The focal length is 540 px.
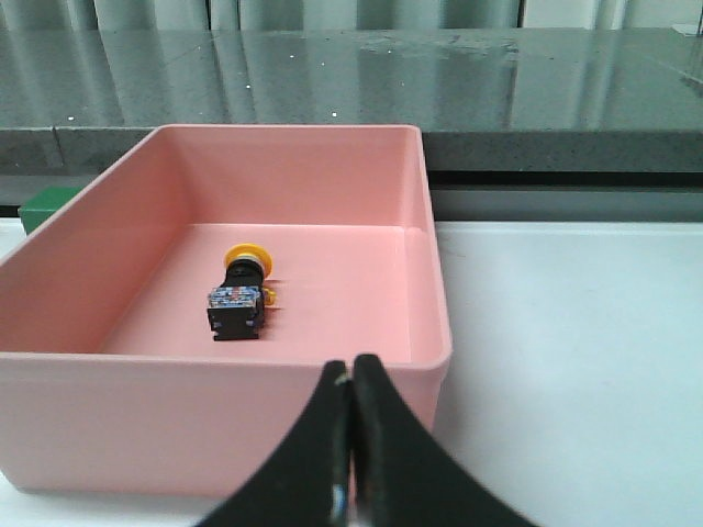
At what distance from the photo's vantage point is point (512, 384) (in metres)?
0.35

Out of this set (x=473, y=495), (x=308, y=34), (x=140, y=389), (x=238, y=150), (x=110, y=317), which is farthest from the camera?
(x=308, y=34)

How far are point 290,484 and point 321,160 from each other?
0.45 m

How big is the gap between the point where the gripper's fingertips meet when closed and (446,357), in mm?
115

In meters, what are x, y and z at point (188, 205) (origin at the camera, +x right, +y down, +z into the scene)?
(-0.156, -0.044, 0.532)

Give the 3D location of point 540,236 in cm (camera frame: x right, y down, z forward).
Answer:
(18.4, -1.4, 51.9)

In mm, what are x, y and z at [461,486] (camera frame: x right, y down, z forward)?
(14, 30, 68)

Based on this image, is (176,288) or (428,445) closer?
(428,445)

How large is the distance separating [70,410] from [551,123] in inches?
18.04

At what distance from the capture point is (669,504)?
0.905 feet

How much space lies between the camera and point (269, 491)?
0.07 meters

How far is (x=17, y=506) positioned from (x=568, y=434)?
30.0 cm

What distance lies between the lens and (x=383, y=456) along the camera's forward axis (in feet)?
0.25

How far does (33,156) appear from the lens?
53.1cm

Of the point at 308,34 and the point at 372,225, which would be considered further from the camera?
the point at 308,34

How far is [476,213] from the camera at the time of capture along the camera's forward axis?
0.55m

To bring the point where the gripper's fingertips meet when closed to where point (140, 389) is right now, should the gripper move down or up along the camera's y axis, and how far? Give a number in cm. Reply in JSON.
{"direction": "down", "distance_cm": 2.8}

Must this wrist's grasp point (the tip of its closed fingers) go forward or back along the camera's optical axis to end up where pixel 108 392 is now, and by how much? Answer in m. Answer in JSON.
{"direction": "forward", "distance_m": 0.123}

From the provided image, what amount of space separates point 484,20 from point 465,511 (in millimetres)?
1072

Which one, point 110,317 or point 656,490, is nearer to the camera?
point 656,490

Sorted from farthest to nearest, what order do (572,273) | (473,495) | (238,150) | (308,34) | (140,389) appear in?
(308,34) > (238,150) > (572,273) > (140,389) > (473,495)

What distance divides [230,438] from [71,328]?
0.16 metres

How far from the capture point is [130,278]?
0.43m

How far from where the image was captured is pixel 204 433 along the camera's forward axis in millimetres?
251

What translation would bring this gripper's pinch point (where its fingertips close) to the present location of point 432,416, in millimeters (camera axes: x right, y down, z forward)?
(34, 42, 124)

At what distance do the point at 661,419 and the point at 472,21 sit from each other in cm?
86.3

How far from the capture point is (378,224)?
53.3 centimetres
